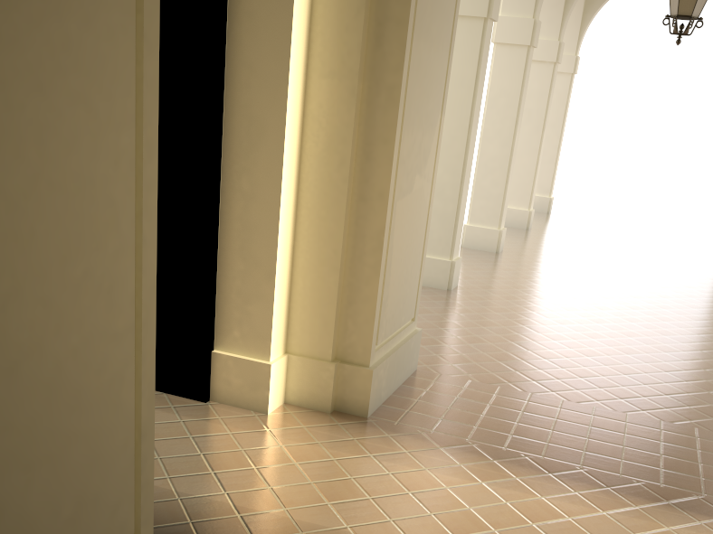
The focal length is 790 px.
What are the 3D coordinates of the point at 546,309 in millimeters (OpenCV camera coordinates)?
(2614, 586, 10950)

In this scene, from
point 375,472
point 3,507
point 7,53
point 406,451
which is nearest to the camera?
point 7,53

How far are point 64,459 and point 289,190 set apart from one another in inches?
141

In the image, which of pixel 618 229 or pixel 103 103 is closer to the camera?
pixel 103 103

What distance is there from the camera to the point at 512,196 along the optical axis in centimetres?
1862

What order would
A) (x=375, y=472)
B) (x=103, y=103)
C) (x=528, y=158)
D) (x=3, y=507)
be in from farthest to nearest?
(x=528, y=158)
(x=375, y=472)
(x=103, y=103)
(x=3, y=507)

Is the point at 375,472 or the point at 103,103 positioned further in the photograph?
the point at 375,472

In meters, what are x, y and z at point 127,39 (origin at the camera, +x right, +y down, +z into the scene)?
(-0.80, -0.78, 2.93)

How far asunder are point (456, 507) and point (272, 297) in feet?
7.14

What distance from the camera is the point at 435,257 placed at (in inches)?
452

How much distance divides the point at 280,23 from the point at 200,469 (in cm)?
311

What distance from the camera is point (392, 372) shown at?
274 inches

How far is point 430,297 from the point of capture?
10.9 metres

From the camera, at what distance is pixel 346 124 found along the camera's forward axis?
19.9ft

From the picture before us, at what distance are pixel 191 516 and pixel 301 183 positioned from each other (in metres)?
2.74

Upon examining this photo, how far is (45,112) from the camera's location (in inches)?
102

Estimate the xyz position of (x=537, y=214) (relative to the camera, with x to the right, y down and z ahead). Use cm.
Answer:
(486, -137, 2167)

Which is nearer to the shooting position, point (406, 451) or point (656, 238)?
point (406, 451)

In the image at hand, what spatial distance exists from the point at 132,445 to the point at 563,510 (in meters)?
3.15

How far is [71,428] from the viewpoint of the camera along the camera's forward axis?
288cm

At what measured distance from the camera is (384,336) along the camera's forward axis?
6681mm

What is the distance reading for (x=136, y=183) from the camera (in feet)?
10.3

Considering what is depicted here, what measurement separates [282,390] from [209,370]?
62 centimetres
